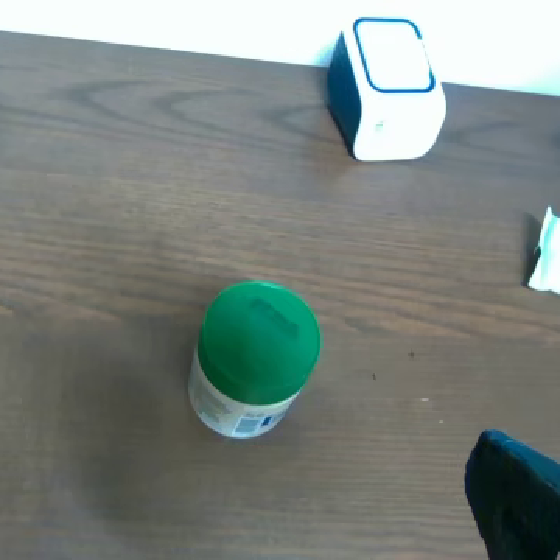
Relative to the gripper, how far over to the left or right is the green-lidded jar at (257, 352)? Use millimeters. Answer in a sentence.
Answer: The left/right gap between the gripper fingers and the green-lidded jar at (257, 352) measures 17 mm right.
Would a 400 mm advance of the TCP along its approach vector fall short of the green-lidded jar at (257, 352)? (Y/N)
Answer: N.
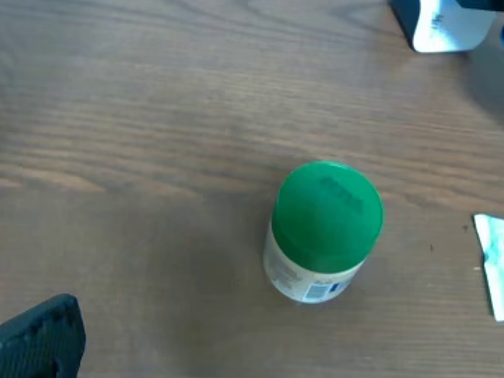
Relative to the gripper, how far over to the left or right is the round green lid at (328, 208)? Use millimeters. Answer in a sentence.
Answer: The left/right gap between the gripper fingers and the round green lid at (328, 208) measures 19 mm right.
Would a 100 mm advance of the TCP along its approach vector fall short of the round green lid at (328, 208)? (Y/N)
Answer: Y.
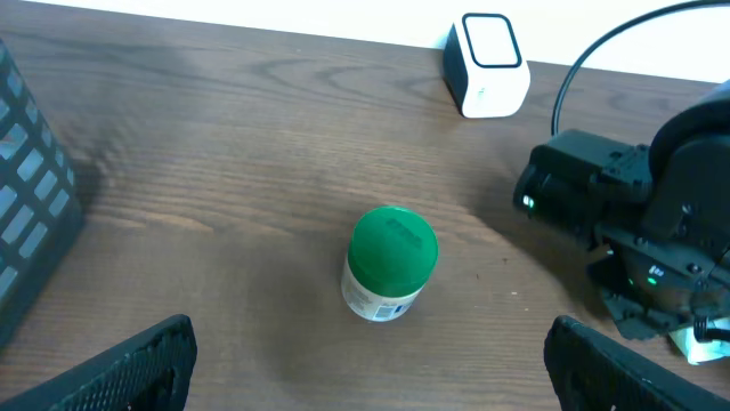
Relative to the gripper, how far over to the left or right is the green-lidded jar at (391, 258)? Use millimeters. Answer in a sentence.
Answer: The left/right gap between the gripper fingers and the green-lidded jar at (391, 258) measures 17 mm right.
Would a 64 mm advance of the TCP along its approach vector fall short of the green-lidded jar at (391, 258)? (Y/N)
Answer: Y.
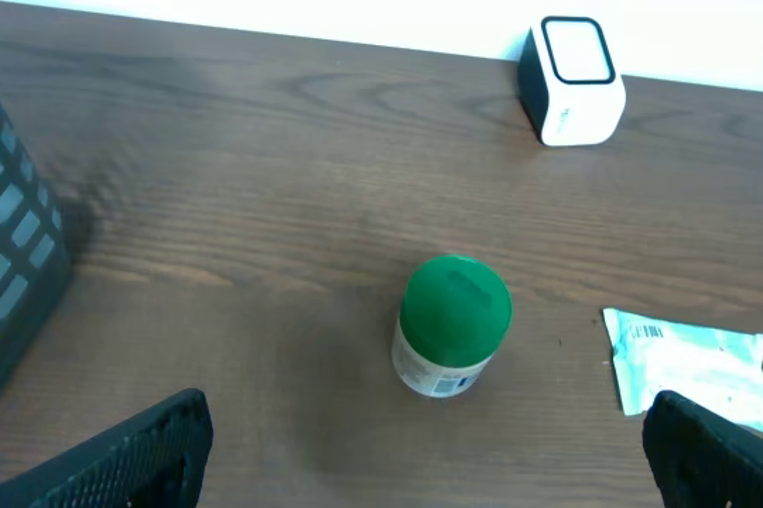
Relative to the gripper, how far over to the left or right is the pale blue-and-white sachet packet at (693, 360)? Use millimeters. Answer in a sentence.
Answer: The left/right gap between the gripper fingers and the pale blue-and-white sachet packet at (693, 360) measures 203 mm right.
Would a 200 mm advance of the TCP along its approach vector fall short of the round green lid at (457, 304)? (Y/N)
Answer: N.
